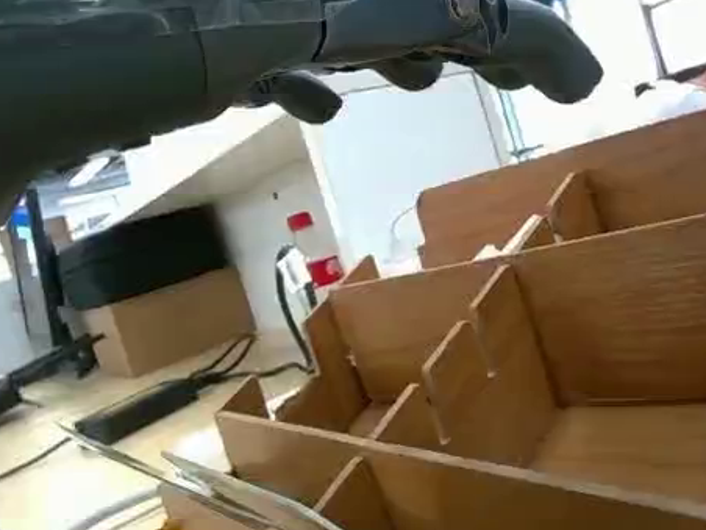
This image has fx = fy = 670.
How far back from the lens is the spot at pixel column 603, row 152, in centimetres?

20.9

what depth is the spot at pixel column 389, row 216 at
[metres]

0.531

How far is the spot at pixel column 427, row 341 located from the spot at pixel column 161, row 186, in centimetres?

65.3

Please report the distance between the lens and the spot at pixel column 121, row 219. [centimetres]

94.5

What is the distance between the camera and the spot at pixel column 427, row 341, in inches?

9.2

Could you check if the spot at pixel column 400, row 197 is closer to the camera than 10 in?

no

